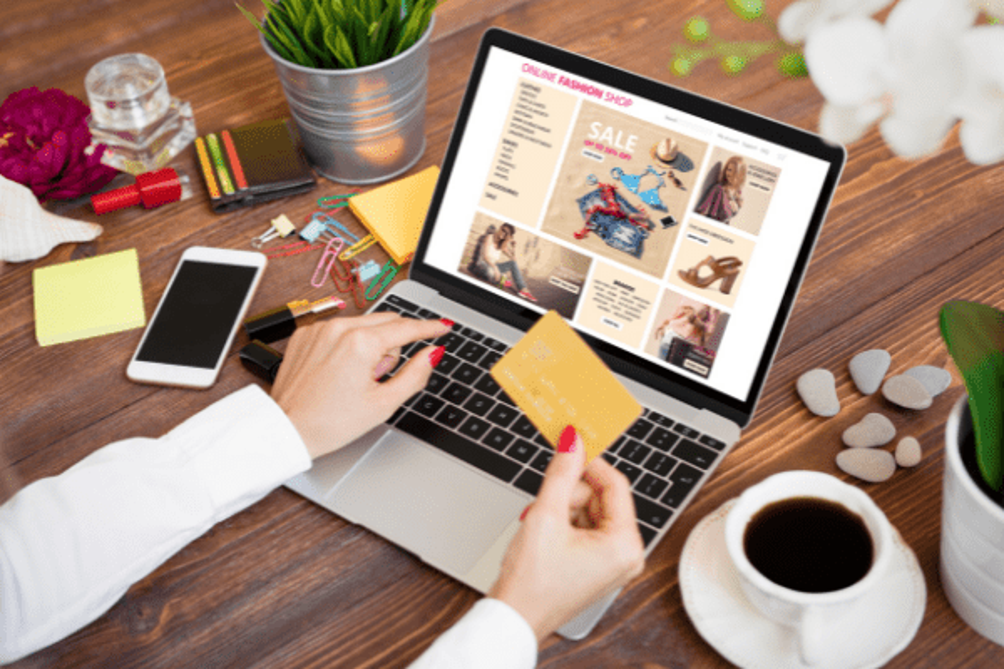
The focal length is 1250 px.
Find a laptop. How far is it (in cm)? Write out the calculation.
Pixel: (613, 270)
Edge pixels: (412, 551), (718, 104)
Size in pixels = sqrt((718 - 412)**2 + (551 - 104)**2) = 542 px
Physical size ~ 39.9 cm
Depth = focal length * physical size / size in pixels = 1250 * 39.9 / 542 = 92.0 cm
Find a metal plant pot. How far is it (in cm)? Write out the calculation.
Pixel: (360, 114)
Edge pixels: (290, 111), (424, 114)
Size in pixels = sqrt((424 - 290)**2 + (114 - 111)**2) = 134 px
Physical size ~ 11.5 cm
Depth = focal length * physical size / size in pixels = 1250 * 11.5 / 134 = 107.3 cm
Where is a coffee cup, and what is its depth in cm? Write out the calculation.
Pixel: (807, 552)
Edge pixels: (787, 472), (830, 659)
Size in pixels = sqrt((830 - 787)**2 + (659 - 472)**2) = 192 px
Physical size ~ 12.3 cm
Depth = focal length * physical size / size in pixels = 1250 * 12.3 / 192 = 80.1 cm
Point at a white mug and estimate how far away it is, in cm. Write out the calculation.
Pixel: (795, 601)
Edge pixels: (799, 472), (815, 663)
Size in pixels = sqrt((815 - 799)**2 + (663 - 472)**2) = 192 px
Physical size ~ 11.9 cm
Depth = focal length * physical size / size in pixels = 1250 * 11.9 / 192 = 77.5 cm
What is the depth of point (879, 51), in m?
0.587
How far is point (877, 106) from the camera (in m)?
0.603
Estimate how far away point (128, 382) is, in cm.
99.0
